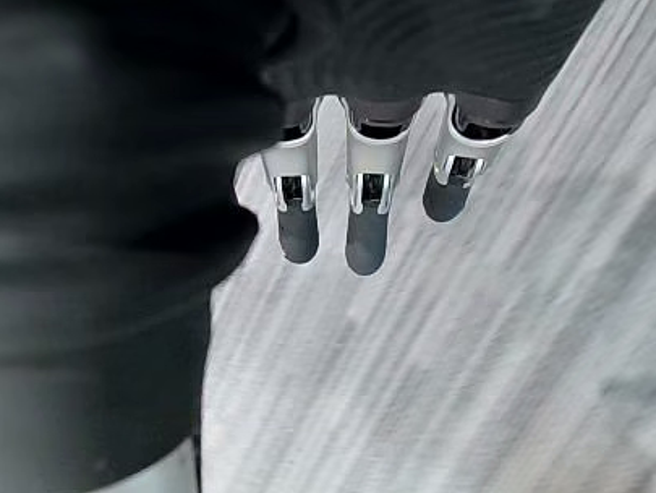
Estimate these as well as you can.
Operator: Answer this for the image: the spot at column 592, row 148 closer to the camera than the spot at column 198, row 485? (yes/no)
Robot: no
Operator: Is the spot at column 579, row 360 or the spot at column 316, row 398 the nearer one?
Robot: spot at column 579, row 360
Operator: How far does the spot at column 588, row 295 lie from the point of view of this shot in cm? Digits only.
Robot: 49.8
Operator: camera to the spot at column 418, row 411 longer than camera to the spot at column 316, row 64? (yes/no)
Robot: yes
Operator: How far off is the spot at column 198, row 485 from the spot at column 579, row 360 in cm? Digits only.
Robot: 52.4
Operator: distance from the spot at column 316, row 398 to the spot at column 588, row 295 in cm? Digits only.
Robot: 34.0
